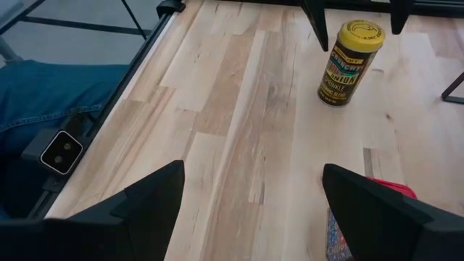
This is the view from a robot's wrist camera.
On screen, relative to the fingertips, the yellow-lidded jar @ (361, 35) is higher.
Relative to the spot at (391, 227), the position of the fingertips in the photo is higher.
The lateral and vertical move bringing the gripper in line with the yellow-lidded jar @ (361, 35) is 13.2 centimeters right and 6.7 centimeters up.
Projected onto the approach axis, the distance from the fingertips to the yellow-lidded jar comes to 18.6 centimeters.
